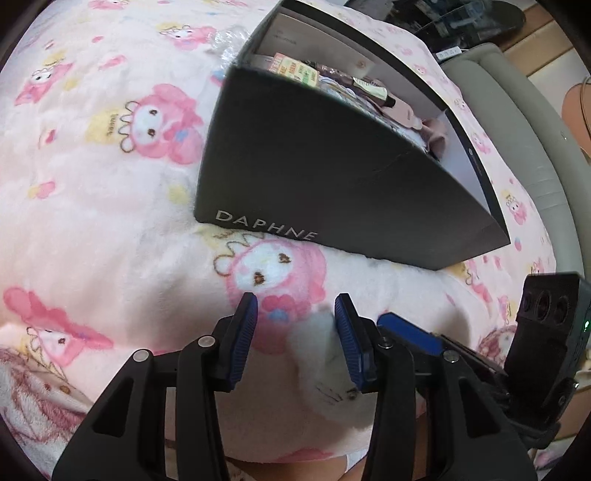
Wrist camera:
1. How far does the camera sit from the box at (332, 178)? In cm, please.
Close to 10 cm.
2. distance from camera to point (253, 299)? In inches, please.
The depth is 4 in.
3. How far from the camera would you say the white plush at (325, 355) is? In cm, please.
I'd say 12 cm.
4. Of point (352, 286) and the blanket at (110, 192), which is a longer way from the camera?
It's point (352, 286).
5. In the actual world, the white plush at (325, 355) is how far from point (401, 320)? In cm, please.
Straight line: 6 cm.
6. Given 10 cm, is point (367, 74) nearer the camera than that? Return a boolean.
false
